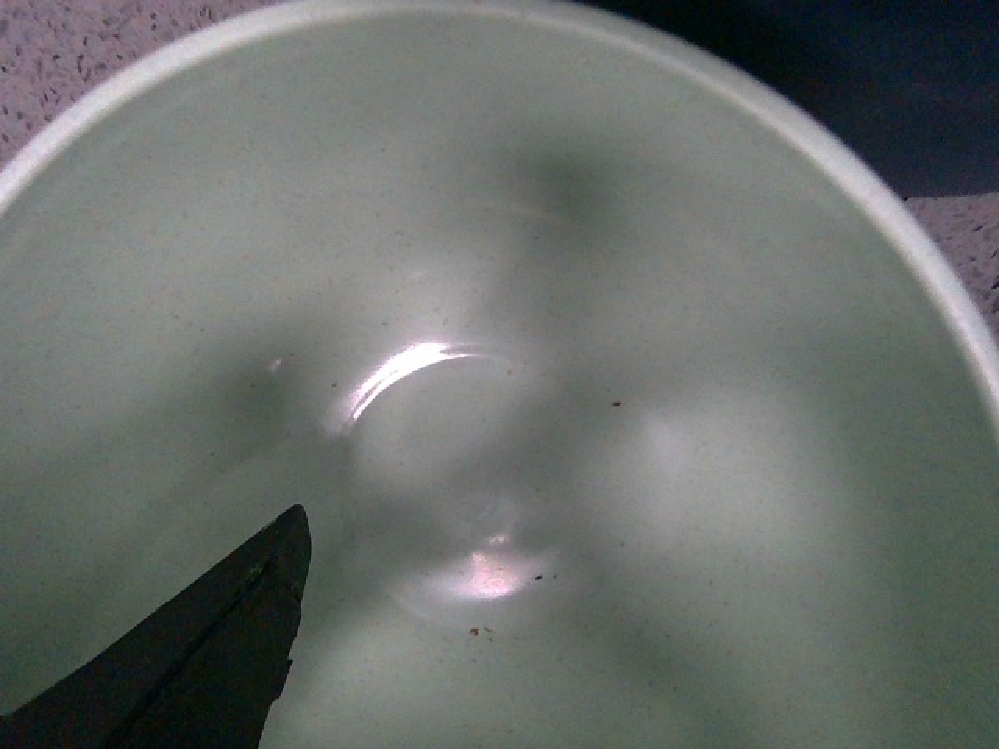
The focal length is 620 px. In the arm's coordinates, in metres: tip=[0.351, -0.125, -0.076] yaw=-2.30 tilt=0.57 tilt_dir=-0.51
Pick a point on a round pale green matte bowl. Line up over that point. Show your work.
Round pale green matte bowl: at (625, 392)
Where the gripper would land: (554, 501)
Offset right in the picture ≈ 0.013 m
Offset up in the picture ≈ 0.021 m
Picture right, in the arm's axes = (cos(yaw), sin(yaw)) = (cos(-2.30), sin(-2.30)) = (-0.666, -0.746)
Picture up, in the arm's axes = (-sin(yaw), cos(yaw)) = (0.746, -0.666)
Move = offset right × picture right + offset up × picture up = 0.013 × (-0.666, -0.746) + 0.021 × (0.746, -0.666) = (0.007, -0.024) m
Target = tip + move = (0.351, -0.125) + (0.007, -0.024) = (0.358, -0.149) m
Length of the move = √(0.007² + (-0.024)²) = 0.025 m
Lined up to begin with (within 0.02 m)? 0.025 ≥ 0.02, so no
